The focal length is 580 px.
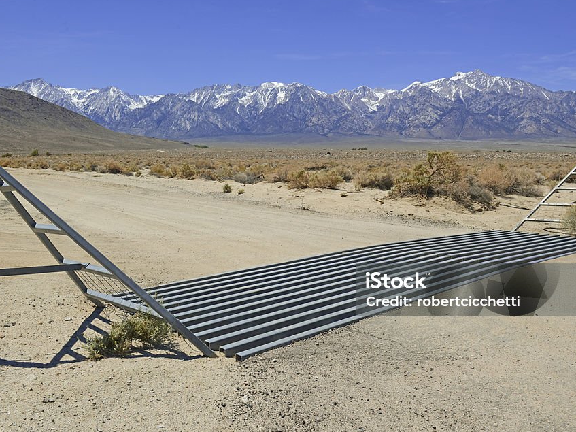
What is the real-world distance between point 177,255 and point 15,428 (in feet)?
19.5

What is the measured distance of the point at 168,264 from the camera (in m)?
8.77

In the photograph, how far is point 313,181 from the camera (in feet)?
67.5

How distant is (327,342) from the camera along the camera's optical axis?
524cm

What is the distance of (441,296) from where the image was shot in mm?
6777

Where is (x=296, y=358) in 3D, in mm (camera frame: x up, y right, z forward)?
(-1185, 74, 4863)

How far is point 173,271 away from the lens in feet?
27.5

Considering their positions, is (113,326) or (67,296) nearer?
(113,326)

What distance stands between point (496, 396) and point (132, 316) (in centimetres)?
324

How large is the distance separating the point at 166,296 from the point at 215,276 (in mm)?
1142

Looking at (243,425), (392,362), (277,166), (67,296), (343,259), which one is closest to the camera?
(243,425)

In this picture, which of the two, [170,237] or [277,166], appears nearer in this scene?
[170,237]

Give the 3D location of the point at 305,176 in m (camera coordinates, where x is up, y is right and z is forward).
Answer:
(1.41, 0.61, 20.80)

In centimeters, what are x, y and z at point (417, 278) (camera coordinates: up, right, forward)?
(-79, 163, 737)

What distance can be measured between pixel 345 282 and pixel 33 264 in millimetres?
4462

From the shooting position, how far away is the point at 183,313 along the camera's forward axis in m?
5.91

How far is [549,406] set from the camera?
404 cm

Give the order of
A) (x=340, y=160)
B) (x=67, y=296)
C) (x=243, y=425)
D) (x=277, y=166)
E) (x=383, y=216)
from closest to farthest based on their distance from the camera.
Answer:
(x=243, y=425) < (x=67, y=296) < (x=383, y=216) < (x=277, y=166) < (x=340, y=160)

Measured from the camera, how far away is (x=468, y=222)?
48.0ft

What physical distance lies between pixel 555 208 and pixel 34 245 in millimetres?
13523

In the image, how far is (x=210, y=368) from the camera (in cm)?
461

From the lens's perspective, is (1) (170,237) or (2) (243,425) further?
(1) (170,237)

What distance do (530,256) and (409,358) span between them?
511 cm
